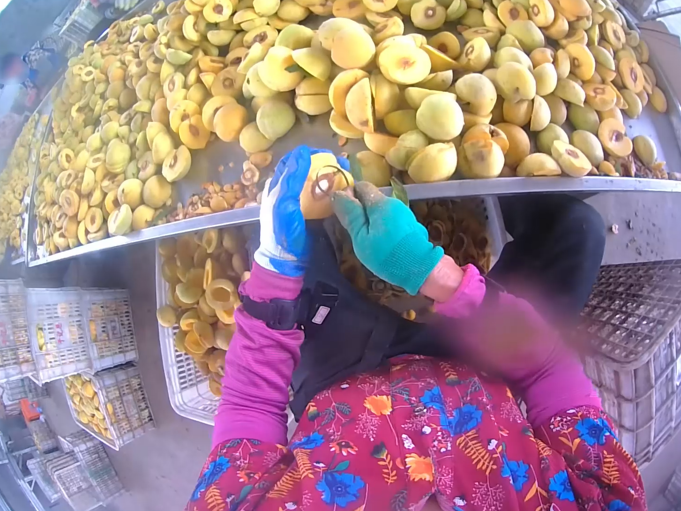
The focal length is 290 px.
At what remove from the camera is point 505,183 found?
0.321m

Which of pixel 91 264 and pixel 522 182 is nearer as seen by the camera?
pixel 522 182

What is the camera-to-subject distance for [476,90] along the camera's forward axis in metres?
0.309

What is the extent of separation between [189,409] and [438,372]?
2.351 feet

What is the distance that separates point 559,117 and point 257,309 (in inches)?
20.98

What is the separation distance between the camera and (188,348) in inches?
25.50

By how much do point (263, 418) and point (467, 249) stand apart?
19.30 inches

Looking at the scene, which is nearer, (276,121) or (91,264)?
(276,121)

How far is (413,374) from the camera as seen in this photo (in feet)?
0.942

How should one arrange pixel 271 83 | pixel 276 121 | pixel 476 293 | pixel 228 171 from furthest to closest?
pixel 228 171 → pixel 276 121 → pixel 271 83 → pixel 476 293

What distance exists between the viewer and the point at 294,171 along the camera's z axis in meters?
0.259

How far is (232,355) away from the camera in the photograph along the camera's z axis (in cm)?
30.3

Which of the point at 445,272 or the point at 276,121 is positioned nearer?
the point at 445,272

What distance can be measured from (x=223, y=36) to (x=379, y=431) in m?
0.727

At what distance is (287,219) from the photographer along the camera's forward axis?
0.269 metres

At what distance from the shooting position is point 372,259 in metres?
0.258

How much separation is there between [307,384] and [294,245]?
0.844 feet

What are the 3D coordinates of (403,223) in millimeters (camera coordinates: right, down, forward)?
(57, -29, 260)

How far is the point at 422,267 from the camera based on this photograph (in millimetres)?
249

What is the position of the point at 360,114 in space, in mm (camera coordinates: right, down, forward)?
(26, -183, 343)

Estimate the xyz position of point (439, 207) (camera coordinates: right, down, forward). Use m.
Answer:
(0.214, -0.103, 0.593)

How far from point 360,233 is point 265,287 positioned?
11.2 cm

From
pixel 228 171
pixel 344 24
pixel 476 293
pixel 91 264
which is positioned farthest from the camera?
pixel 91 264
